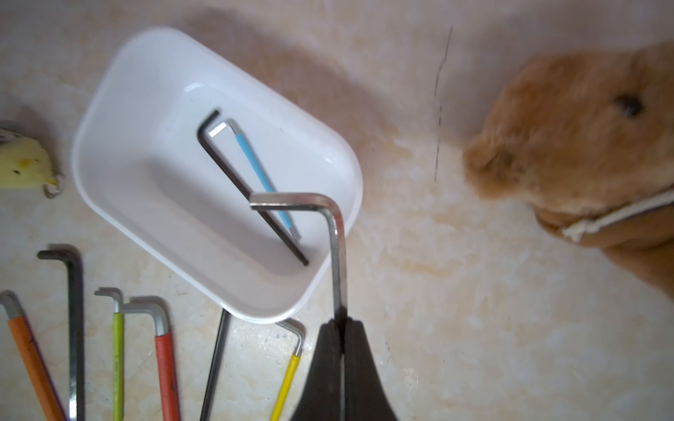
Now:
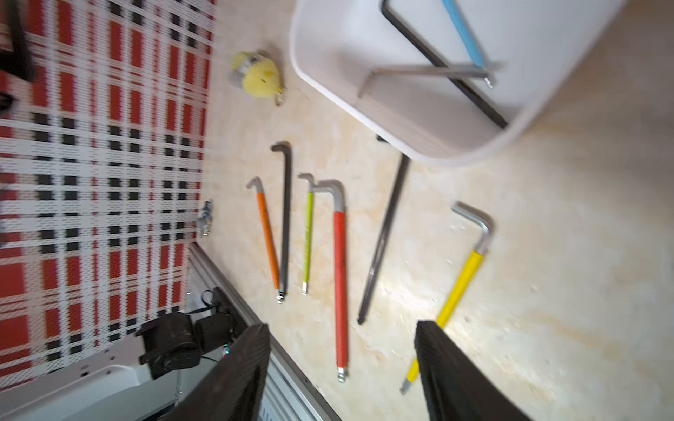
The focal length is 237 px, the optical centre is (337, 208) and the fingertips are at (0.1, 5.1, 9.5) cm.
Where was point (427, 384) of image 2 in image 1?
out of view
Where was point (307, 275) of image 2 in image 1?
[121, 414]
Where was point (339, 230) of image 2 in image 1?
[165, 355]
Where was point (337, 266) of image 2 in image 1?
[165, 395]
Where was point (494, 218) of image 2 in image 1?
[305, 326]
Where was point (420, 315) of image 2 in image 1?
[258, 414]
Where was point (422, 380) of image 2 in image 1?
out of view
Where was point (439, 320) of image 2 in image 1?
[274, 415]
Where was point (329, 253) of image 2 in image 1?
[153, 379]
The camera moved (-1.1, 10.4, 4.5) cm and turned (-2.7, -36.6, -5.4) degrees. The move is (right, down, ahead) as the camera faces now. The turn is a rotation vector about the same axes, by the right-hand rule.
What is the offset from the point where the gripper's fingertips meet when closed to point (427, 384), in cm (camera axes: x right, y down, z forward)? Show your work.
Same point in image 1: out of view, so can't triangulate
Depth ~ 7.9 cm
Right of the camera ~ 3.0 cm
Down from the camera ~ 5.5 cm
From the fingertips = (right, down, depth) - fingertips = (3.0, 5.5, 7.9) - (0.1, 5.1, 9.5) = (2.9, 0.4, -1.6) cm
Would closing now pinch that exact spot? maybe
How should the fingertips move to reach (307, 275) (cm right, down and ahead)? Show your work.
Same point in image 1: (121, 414)
Lens distortion: small, but non-square pixels can throw off triangulation
Depth ~ 34.3 cm
Right of the camera ~ -4.3 cm
Down from the camera ~ 9.1 cm
From the fingertips = (right, down, depth) - fingertips = (-4.3, 9.1, 34.3) - (0.1, 5.1, 9.5) = (-4.4, 4.0, 24.8) cm
Would closing now pinch that exact spot? no
